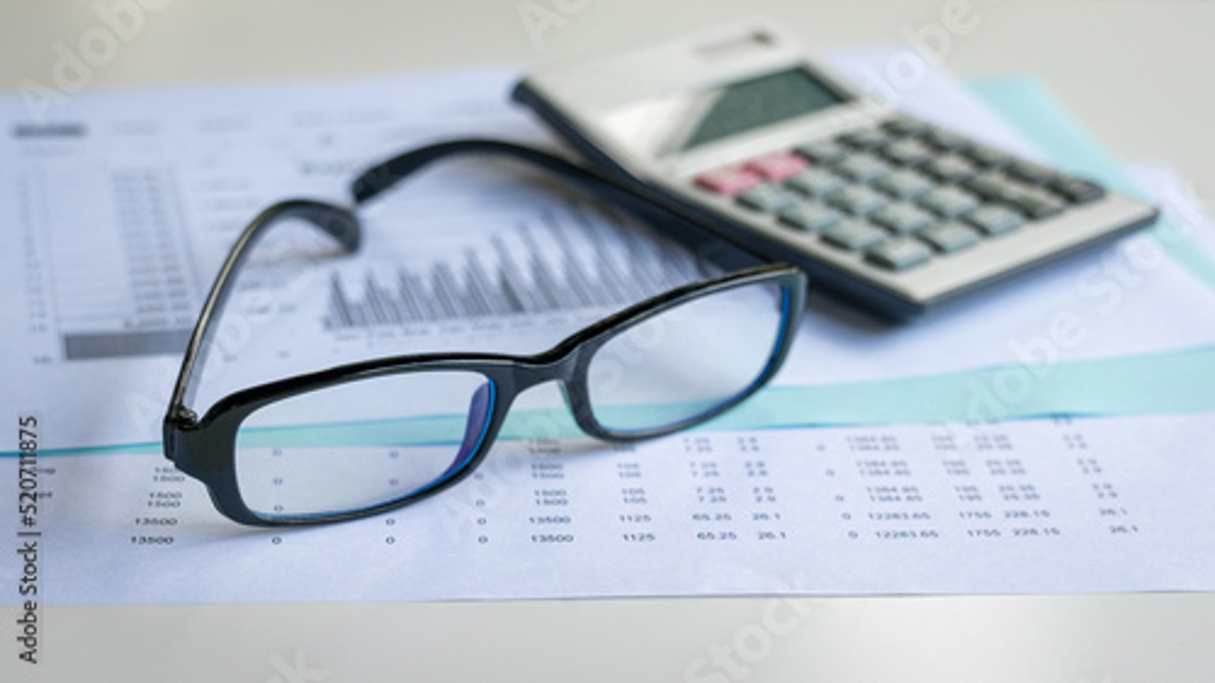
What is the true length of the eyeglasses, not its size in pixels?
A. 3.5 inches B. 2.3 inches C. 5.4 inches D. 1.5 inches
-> C
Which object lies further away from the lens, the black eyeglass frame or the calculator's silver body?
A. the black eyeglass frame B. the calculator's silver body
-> B
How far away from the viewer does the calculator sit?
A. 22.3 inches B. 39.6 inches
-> A
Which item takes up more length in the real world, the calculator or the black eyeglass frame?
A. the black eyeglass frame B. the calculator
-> B
